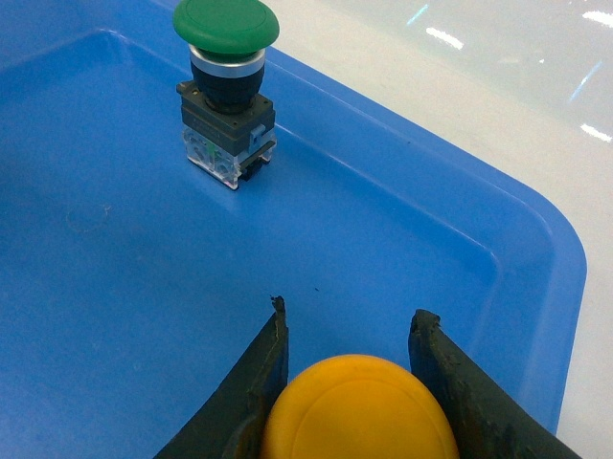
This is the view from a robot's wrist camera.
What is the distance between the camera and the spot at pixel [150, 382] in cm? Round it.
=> 13 centimeters
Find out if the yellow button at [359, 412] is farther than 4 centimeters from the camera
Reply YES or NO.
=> YES
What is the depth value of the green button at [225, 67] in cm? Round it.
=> 14 centimeters
